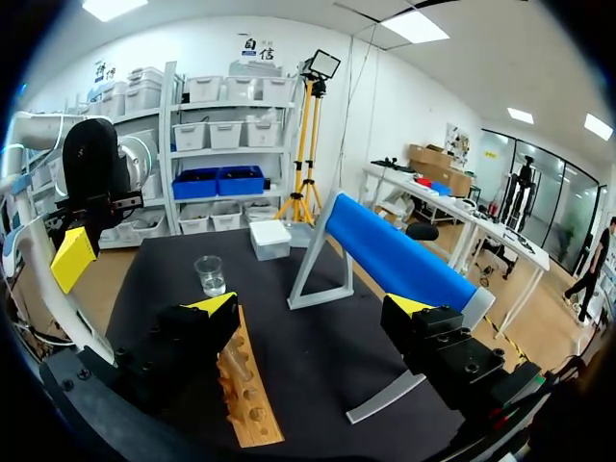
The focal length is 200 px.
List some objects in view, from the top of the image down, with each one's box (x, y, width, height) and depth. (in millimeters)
- white storage bin: [188, 76, 34, 26]; 1205 mm
- white storage bin: [225, 77, 32, 24]; 1365 mm
- white storage bin: [263, 78, 32, 26]; 1477 mm
- white storage bin: [209, 121, 35, 28]; 1434 mm
- white storage bin: [246, 121, 35, 26]; 1557 mm
- white storage bin: [173, 122, 34, 29]; 1324 mm
- cardboard box: [408, 144, 44, 24]; 2690 mm
- metal shelf: [169, 146, 117, 13]; 1703 mm
- cardboard box: [410, 161, 62, 36]; 2559 mm
- white table: [359, 165, 117, 103]; 1985 mm
- blue box: [218, 166, 47, 29]; 1605 mm
- blue box: [172, 168, 46, 31]; 1501 mm
- white storage bin: [210, 201, 32, 31]; 1783 mm
- white storage bin: [178, 204, 33, 31]; 1749 mm
- white storage bin: [132, 211, 37, 32]; 1556 mm
- white storage bin: [249, 220, 42, 41]; 576 mm

